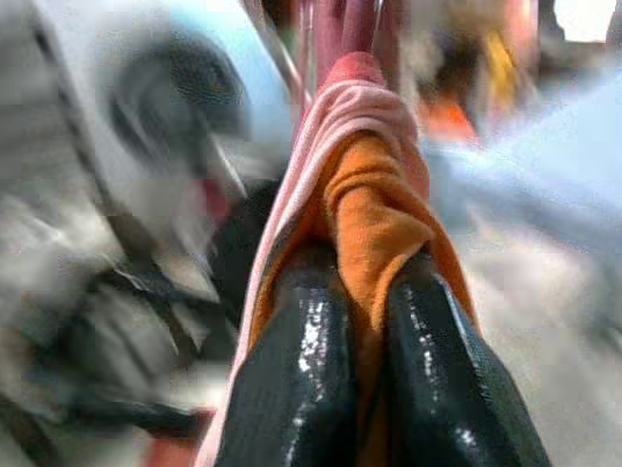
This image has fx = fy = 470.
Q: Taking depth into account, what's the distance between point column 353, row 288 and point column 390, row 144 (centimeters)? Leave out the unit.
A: 3.7
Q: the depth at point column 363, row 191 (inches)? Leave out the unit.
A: 3.2
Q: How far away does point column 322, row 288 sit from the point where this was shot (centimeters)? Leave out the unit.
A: 6.7
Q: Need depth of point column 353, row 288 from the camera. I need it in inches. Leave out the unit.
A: 2.7
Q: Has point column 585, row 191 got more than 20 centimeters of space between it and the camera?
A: Yes.
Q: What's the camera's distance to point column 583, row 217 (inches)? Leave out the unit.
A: 13.2
